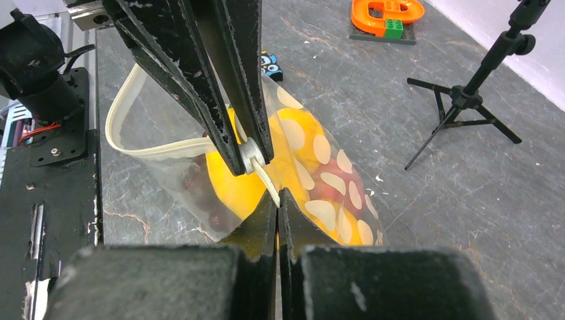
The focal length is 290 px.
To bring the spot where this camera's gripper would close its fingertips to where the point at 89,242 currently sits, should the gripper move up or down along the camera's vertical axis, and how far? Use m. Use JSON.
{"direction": "down", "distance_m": 0.079}

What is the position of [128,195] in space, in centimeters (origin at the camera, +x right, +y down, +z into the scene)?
(-19.7, 4.5, 37.0)

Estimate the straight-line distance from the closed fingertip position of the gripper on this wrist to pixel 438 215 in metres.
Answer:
0.294

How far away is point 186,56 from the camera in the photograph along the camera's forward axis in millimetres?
94

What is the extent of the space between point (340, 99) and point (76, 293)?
1.543 feet

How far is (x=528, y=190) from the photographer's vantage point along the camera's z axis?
1.247ft

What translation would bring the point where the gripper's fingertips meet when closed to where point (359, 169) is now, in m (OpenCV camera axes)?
(0.109, -0.006, 0.247)

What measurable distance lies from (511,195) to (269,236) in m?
0.422

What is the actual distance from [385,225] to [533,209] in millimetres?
197

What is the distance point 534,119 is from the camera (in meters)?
0.450

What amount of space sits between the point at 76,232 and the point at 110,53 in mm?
351

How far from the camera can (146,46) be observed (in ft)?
0.375

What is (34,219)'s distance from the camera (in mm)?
345

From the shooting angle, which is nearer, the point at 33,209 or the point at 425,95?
the point at 33,209

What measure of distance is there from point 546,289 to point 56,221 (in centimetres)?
56.8

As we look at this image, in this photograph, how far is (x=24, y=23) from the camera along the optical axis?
0.326 metres

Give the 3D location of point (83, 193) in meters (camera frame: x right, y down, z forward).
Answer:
(-0.256, 0.042, 0.370)

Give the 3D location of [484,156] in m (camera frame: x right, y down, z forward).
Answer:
(0.293, -0.007, 0.410)

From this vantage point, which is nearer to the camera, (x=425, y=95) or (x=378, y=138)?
(x=378, y=138)

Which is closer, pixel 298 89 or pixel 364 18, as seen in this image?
pixel 298 89

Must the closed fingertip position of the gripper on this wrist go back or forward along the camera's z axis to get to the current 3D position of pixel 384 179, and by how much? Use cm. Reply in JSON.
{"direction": "forward", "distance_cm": 23.8}

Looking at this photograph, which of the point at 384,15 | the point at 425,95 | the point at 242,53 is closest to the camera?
the point at 242,53

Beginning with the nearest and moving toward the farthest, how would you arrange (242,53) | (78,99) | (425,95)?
1. (242,53)
2. (78,99)
3. (425,95)

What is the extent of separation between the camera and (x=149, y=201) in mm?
367

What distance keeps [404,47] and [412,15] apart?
6.8 cm

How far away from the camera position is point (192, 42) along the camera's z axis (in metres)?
0.092

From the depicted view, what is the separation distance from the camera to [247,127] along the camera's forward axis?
123 mm
